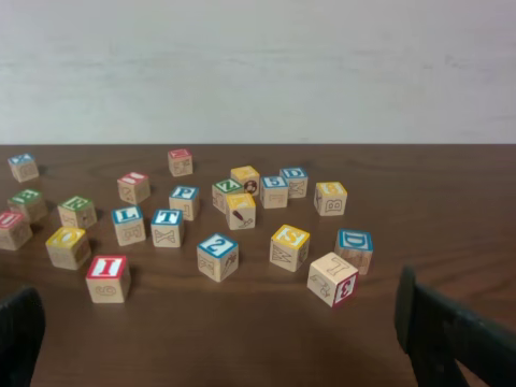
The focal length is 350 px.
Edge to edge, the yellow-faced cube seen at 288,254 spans 0.037 m.
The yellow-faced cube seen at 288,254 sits 0.341 m from the camera.
